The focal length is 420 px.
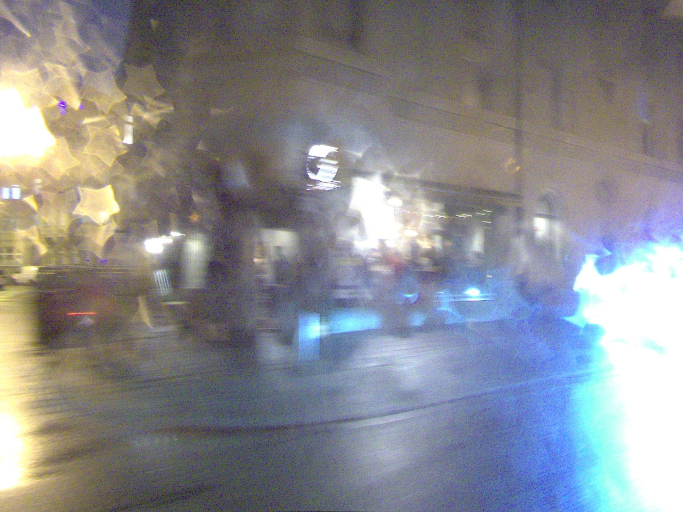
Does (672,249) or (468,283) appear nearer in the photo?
(468,283)

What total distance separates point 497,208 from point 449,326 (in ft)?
11.7

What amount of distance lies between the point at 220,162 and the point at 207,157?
679 mm

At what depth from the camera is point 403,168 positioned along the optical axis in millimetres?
9874

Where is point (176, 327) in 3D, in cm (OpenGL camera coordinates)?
(-372, -153, -930)

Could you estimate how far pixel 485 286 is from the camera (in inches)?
461

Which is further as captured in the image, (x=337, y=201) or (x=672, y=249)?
(x=672, y=249)

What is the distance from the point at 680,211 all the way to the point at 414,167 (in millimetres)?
14638

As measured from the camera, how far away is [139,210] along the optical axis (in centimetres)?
873

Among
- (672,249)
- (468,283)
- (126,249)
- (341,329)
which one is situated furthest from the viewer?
(672,249)

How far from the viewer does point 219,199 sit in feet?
26.3

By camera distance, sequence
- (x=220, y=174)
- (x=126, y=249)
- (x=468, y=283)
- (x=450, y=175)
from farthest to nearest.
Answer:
(x=468, y=283)
(x=450, y=175)
(x=220, y=174)
(x=126, y=249)

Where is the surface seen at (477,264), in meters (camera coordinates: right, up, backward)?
(3.75, -0.23, -11.77)

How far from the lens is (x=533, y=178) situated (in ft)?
41.0

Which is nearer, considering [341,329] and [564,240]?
[341,329]

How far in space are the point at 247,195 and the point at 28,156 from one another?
174ft

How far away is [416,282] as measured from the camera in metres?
11.0

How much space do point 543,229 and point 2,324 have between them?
1667cm

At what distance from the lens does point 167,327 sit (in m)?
10.0

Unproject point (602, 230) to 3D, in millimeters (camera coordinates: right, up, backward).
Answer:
(8857, 844, -14613)

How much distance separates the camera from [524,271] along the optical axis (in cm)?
1006

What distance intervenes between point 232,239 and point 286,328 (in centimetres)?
323

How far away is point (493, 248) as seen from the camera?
11604 mm
